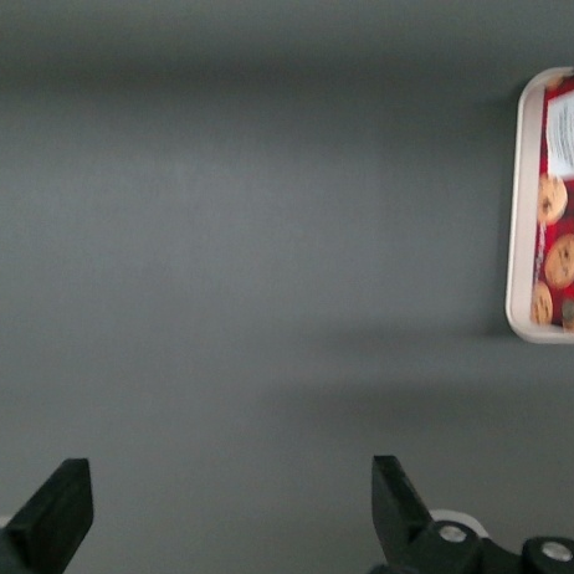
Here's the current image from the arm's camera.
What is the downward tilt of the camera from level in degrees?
83
